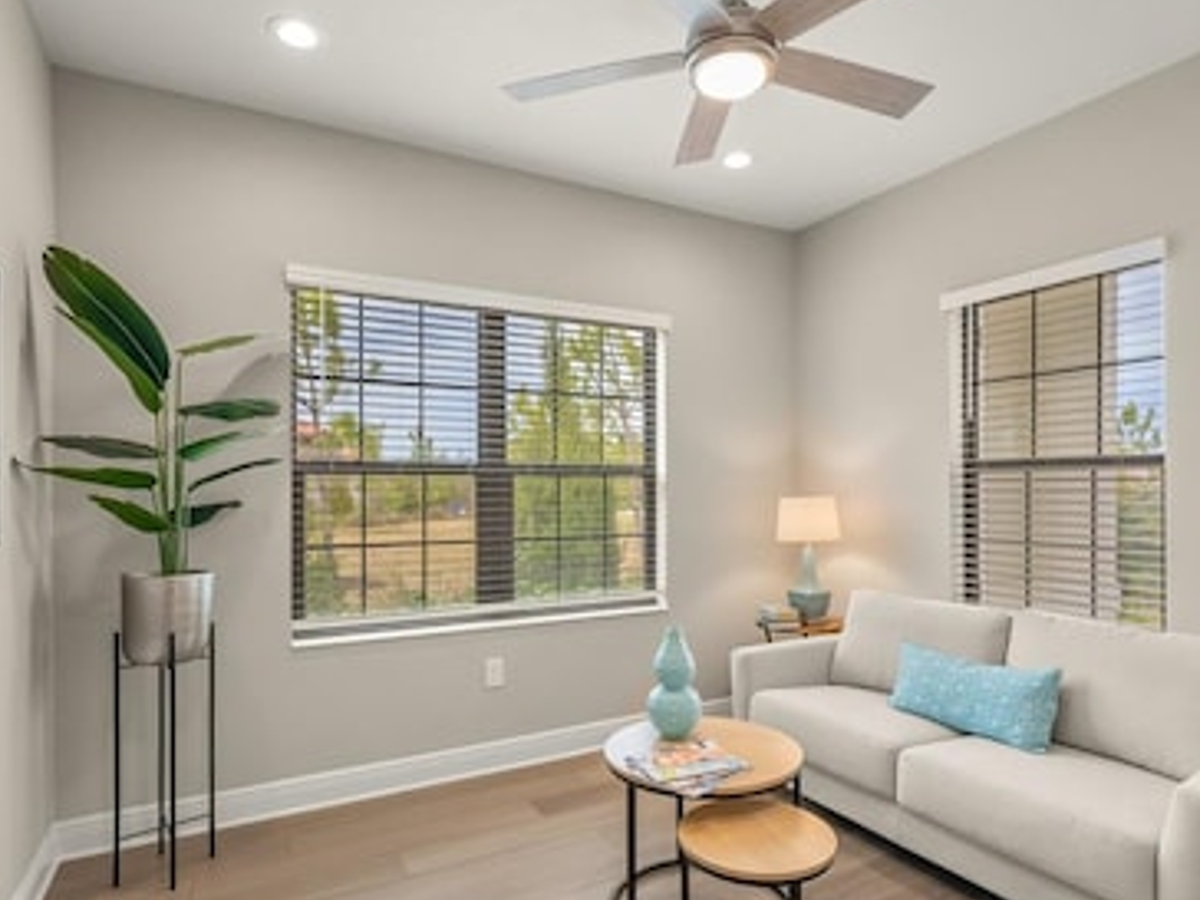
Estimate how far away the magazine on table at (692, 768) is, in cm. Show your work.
Edge pixels: (625, 758), (742, 772)
Physical size ≈ 33.8 cm
Apparent size = √((742 - 625)² + (772 - 758)²) = 118 px
Focal length ≈ 750 px
Depth = focal length × physical size / apparent size = 750 × 33.8 / 118 = 214.8 cm
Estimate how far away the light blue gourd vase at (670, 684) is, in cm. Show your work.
Edge pixels: (674, 627), (674, 741)
Physical size ≈ 35.0 cm
Apparent size = 741 - 627 = 114 px
Depth = focal length × physical size / apparent size = 750 × 35.0 / 114 = 230.3 cm
